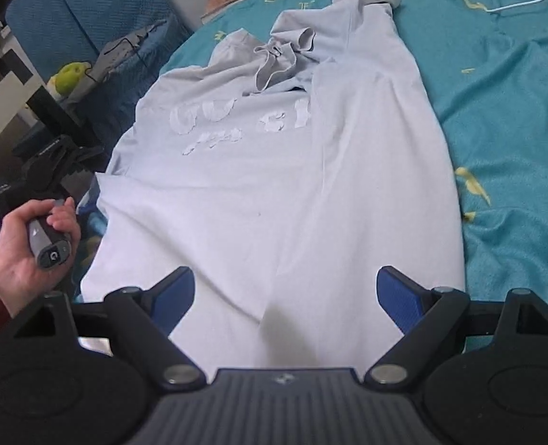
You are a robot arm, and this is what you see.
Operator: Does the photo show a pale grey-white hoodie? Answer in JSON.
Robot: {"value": true}
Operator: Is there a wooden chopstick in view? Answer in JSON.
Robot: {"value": false}
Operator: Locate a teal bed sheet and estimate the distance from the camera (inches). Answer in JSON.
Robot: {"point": [533, 121], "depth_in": 9}
